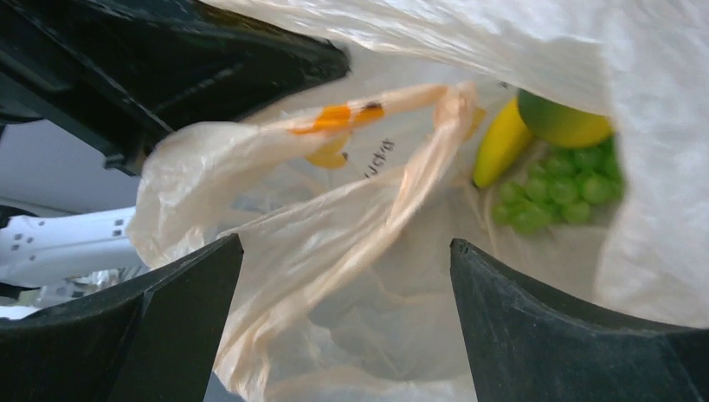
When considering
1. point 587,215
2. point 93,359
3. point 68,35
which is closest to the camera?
point 93,359

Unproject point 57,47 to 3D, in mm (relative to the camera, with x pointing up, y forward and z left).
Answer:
(51, 123, 98)

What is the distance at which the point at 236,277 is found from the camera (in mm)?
148

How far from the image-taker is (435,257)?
1.099ft

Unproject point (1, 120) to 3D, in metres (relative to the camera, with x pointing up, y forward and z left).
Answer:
(0.033, 0.156, 0.147)

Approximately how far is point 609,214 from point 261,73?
0.840ft

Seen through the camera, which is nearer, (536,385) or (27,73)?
(536,385)

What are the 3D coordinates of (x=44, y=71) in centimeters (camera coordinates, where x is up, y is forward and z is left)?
(4.2, 12.2, 10.2)

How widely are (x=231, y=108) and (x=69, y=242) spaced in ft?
0.954

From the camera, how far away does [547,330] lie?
0.072 metres

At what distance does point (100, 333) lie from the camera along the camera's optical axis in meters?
0.070

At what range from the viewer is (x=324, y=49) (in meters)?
0.149

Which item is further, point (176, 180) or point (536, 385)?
point (176, 180)

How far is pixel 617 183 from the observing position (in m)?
0.263

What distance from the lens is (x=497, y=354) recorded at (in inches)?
3.86

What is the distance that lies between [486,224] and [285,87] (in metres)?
0.228

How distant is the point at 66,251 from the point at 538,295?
406 millimetres

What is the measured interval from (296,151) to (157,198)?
0.063 metres

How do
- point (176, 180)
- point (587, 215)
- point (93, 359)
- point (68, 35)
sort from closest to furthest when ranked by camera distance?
1. point (93, 359)
2. point (68, 35)
3. point (176, 180)
4. point (587, 215)

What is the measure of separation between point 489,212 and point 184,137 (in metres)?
0.253

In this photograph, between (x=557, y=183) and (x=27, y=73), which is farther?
(x=557, y=183)

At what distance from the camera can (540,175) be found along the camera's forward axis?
0.941 ft

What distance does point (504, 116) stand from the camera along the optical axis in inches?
11.61
